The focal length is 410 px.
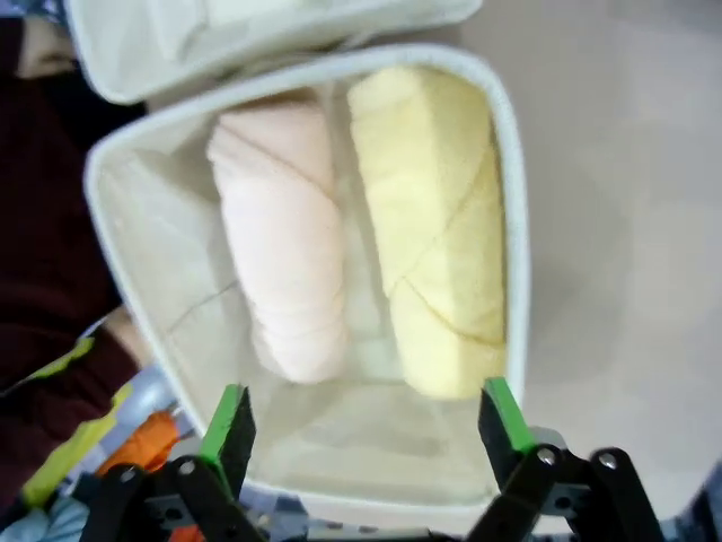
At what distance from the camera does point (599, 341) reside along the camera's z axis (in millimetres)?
309

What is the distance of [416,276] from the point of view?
236 mm

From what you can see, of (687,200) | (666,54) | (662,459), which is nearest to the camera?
(666,54)

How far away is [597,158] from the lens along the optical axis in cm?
24.3

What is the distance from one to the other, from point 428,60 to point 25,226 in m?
0.415

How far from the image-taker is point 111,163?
0.204 m

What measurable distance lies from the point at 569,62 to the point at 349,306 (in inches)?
10.04

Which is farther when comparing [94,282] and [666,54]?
[94,282]

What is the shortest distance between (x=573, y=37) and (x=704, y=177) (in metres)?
0.144

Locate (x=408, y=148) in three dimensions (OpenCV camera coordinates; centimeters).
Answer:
(2.4, -6.4, 19.7)

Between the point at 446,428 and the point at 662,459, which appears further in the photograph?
the point at 662,459

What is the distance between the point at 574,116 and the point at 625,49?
0.064 metres

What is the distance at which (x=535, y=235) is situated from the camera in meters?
0.282

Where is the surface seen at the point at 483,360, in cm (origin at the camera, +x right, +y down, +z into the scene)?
(7.6, 5.2, 24.2)

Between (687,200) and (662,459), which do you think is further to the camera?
(662,459)

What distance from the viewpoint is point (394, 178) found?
21.3 cm

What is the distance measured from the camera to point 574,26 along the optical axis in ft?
0.672

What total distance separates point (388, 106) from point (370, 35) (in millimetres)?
73

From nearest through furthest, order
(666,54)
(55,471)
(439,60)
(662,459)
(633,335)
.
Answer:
(439,60) → (666,54) → (633,335) → (662,459) → (55,471)

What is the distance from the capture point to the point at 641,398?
1.058 feet

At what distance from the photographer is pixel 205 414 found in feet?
0.865

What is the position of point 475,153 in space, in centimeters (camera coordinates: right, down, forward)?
(5.6, -6.0, 18.7)

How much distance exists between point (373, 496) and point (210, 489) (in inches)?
8.84
